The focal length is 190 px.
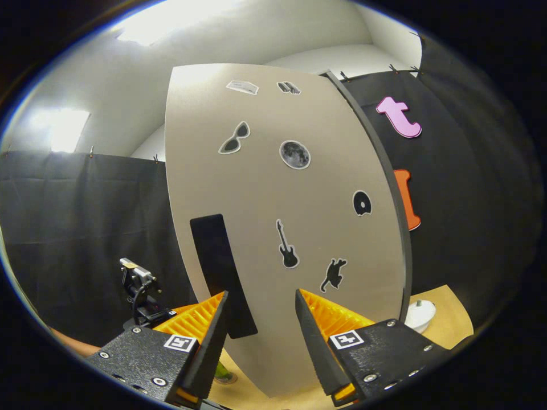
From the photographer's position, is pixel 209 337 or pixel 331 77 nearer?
pixel 209 337

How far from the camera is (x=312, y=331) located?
8.2cm

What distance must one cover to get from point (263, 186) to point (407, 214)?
61.7 cm

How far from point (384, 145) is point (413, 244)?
42.9 centimetres

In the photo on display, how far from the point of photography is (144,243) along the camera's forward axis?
891 millimetres

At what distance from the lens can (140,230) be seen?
899 mm

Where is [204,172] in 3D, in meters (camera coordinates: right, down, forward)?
(-0.065, -0.035, 0.161)

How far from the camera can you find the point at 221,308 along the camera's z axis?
0.11 m

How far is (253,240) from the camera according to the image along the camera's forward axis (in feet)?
0.55

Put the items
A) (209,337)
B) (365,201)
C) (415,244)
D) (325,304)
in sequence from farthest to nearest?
1. (415,244)
2. (365,201)
3. (325,304)
4. (209,337)

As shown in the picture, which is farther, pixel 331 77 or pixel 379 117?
pixel 379 117

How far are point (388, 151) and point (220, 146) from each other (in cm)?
64.8

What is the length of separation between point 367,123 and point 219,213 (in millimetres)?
309

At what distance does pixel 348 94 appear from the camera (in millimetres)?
285

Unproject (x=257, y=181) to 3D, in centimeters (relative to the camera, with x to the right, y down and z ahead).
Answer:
(-1.6, -2.6, 17.9)

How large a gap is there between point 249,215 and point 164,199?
3.529 feet

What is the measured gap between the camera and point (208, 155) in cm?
16.6

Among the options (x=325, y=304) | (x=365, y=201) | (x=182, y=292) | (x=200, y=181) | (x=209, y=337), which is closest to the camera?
(x=209, y=337)

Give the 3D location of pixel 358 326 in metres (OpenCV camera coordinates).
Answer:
(0.050, 0.076, 0.072)

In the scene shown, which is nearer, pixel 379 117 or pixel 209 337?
pixel 209 337

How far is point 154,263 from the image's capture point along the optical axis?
889mm

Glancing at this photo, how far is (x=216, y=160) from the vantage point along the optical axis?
0.17 metres

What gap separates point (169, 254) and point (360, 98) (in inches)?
54.14
